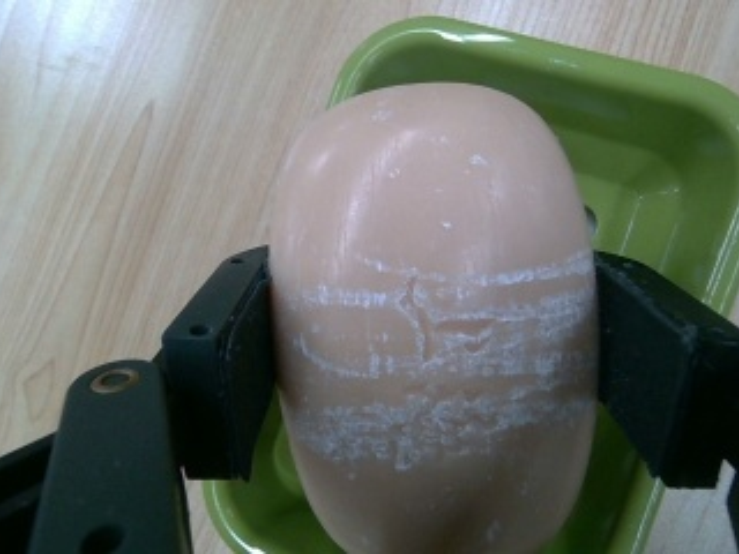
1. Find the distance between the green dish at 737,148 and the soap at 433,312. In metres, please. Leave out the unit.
0.074
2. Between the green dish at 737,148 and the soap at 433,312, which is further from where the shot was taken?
green dish
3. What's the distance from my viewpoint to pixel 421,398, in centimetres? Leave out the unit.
6.9
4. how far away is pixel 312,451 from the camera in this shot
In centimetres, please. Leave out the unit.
7.6
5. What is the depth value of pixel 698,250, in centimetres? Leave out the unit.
9.9
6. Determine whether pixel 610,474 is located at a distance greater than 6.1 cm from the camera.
yes
